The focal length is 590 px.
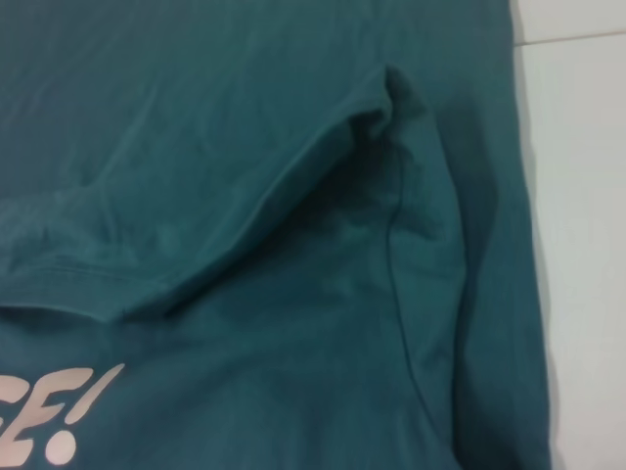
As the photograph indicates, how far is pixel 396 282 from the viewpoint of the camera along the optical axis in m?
0.266

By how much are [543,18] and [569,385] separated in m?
0.197

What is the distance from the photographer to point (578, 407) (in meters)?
0.218

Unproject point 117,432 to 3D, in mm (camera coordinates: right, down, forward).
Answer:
(-88, 86, 263)

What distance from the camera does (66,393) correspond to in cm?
28.6

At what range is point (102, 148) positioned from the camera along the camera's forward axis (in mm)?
380

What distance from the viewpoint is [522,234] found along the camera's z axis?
25.8 cm

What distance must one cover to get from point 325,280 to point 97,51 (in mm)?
281

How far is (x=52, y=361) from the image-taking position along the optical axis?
0.300 m

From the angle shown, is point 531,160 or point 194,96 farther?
point 194,96

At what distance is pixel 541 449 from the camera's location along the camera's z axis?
21.4 centimetres

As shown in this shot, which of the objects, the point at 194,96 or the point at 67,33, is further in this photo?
the point at 67,33

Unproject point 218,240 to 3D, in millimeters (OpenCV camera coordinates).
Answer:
(-51, 2, 299)

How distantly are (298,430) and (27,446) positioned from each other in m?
0.133

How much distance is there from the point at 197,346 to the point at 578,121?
205 mm

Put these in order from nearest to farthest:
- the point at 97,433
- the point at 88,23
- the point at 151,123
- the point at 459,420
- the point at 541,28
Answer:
the point at 459,420, the point at 97,433, the point at 541,28, the point at 151,123, the point at 88,23

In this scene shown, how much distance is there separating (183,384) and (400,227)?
12.2 cm

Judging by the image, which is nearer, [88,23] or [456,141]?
[456,141]

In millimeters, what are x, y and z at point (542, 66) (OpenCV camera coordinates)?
(112, -86, 301)

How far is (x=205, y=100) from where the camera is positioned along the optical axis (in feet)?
1.224

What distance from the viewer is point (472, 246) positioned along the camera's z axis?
0.262m

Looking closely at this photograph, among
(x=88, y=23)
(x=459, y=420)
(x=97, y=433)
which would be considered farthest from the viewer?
(x=88, y=23)

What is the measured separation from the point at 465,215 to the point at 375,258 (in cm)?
4.5
